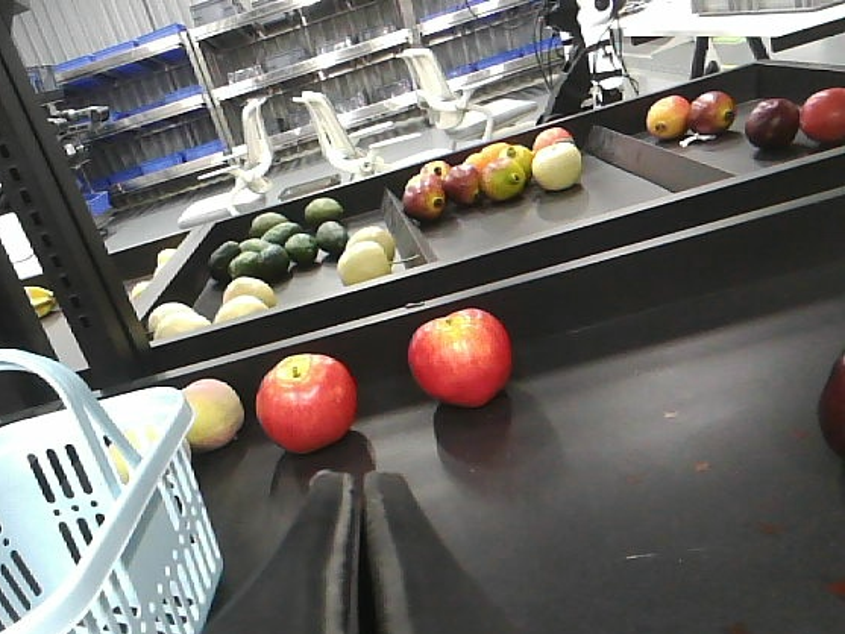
The red apple located at (458, 355) lies at roughly sixty-eight centimetres from the camera.
A gripper closing on the red apple located at (458, 355) needs an opening of about nine centimetres.
